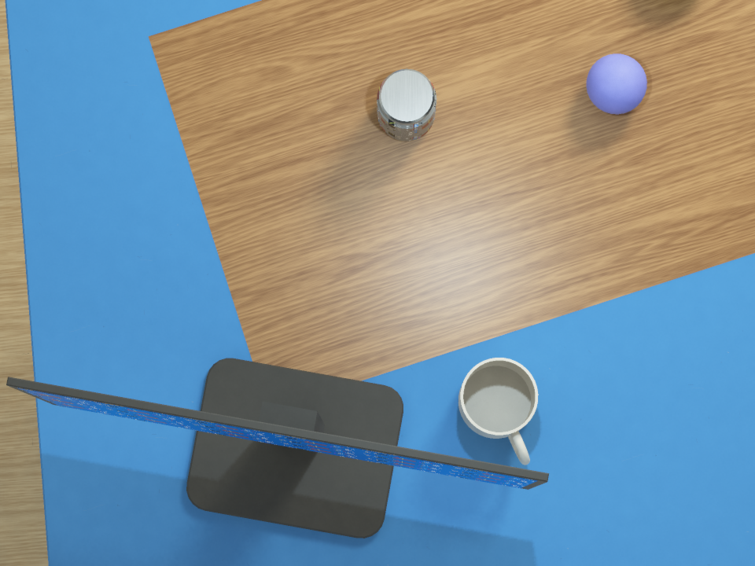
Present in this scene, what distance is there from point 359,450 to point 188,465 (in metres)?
0.435

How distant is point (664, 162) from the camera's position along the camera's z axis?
8.760 ft

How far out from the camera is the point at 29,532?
10.885ft

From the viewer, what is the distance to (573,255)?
265.9 cm

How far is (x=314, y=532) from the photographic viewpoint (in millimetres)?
2628

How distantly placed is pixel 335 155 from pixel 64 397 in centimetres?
55.7

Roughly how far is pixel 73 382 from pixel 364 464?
1.096ft

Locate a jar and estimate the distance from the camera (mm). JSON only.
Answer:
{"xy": [406, 104], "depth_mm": 2571}

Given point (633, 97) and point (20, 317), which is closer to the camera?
point (633, 97)

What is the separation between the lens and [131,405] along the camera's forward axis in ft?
7.239

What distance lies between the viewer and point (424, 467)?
2.382 m

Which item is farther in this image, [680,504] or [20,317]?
[20,317]

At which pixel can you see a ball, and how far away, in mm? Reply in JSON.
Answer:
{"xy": [616, 83], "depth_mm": 2613}

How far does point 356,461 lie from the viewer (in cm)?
262.6

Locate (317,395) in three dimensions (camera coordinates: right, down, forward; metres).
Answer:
(-0.066, 0.123, 2.634)

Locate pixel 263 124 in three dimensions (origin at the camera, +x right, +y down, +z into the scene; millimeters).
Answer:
(-128, -177, 2677)

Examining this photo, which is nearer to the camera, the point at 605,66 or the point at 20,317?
the point at 605,66

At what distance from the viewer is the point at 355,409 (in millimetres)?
2632

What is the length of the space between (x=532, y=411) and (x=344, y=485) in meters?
0.227
